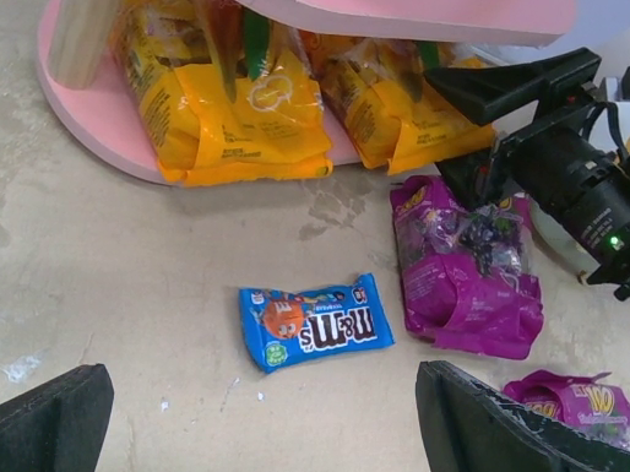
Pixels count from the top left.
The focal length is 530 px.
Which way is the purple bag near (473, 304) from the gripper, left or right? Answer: Right.
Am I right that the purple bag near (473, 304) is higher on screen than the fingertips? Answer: Yes.
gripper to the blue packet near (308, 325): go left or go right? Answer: Right.
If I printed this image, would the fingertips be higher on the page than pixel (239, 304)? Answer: No.
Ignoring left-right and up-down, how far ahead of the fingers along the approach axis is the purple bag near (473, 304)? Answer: 20.0 centimetres.
